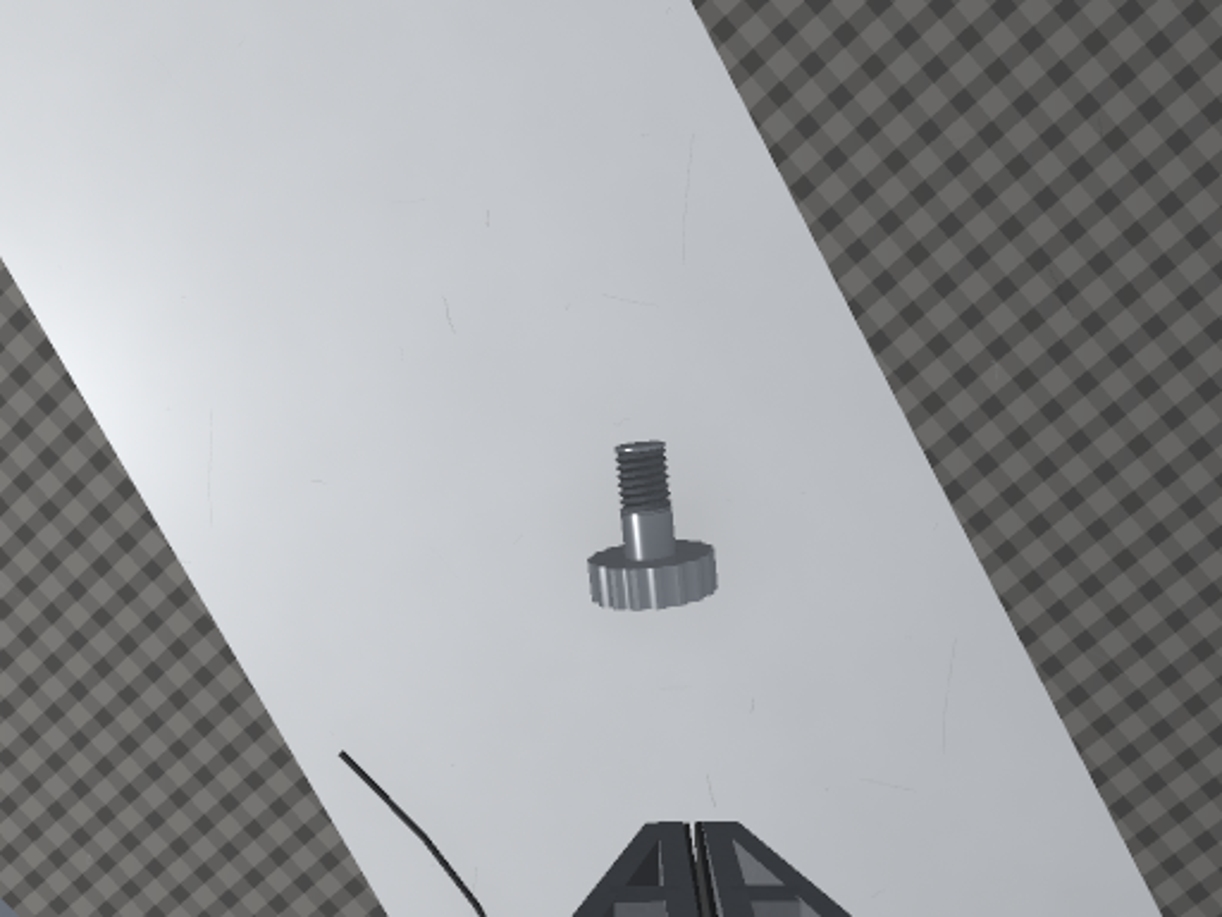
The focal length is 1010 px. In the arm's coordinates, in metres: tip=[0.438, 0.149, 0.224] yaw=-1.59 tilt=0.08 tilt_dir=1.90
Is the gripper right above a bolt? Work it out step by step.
Bolt: at (650, 543)
Where the gripper would land: (693, 484)
Offset right in the image ≈ -0.017 m
Offset up in the image ≈ -0.016 m
Image right, in the arm's axes = (cos(yaw), sin(yaw)) = (cos(-1.59), sin(-1.59)) = (-0.019, -1.000)
Image up, in the arm's axes = (-sin(yaw), cos(yaw)) = (1.000, -0.019)
Move = offset right · image right + offset up · image up = -0.017 · (-0.019, -1.000) + (-0.016) · (1.000, -0.019) = (-0.016, 0.017) m
New position = tip + move = (0.438, 0.149) + (-0.016, 0.017) = (0.422, 0.166) m
Length of the move = √((-0.016)² + 0.017²) = 0.023 m
Lined up (within 0.02 m)? 0.023 ≥ 0.02, so no
